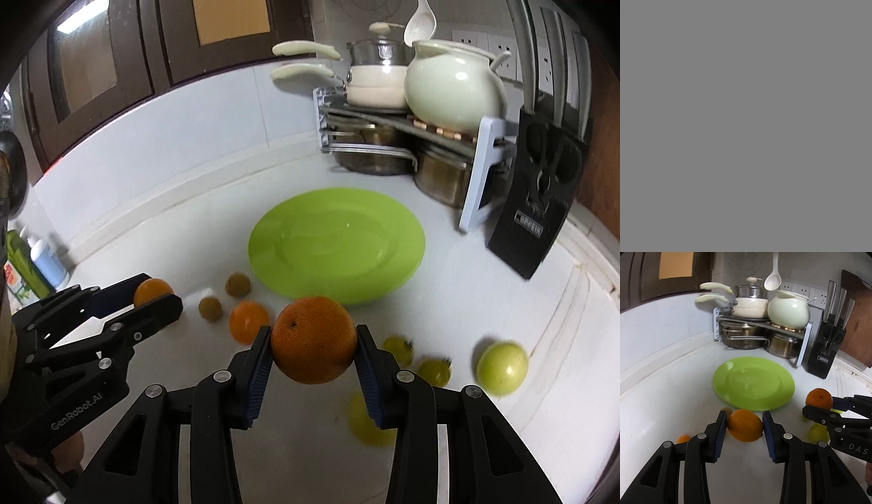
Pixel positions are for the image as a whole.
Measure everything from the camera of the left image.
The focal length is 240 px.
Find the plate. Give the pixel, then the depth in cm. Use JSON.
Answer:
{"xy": [336, 243], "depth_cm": 29.9}

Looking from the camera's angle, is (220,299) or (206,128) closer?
(220,299)

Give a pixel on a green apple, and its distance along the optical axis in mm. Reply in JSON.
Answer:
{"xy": [502, 362], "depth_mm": 132}

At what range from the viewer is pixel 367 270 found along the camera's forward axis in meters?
0.262

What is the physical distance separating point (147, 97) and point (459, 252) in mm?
665

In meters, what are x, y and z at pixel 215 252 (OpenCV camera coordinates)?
(-0.142, -0.019, 0.325)

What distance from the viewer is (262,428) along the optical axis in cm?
16.2

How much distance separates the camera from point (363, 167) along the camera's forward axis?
425mm

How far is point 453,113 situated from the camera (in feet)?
0.693

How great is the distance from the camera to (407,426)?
0.169 feet

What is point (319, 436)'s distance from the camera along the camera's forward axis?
15.4 cm

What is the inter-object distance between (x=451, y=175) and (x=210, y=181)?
0.471 metres

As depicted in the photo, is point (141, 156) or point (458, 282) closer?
point (458, 282)

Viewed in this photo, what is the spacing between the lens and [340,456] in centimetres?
14.1

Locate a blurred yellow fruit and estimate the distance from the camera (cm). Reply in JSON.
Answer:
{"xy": [366, 425], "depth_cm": 12.7}

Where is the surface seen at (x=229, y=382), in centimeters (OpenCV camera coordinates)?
(-2.9, 4.0, 7.2)

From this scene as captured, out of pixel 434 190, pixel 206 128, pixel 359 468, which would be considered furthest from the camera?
pixel 206 128

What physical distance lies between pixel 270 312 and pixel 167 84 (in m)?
0.533

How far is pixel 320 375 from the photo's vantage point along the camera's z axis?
94mm

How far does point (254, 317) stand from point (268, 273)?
68 millimetres
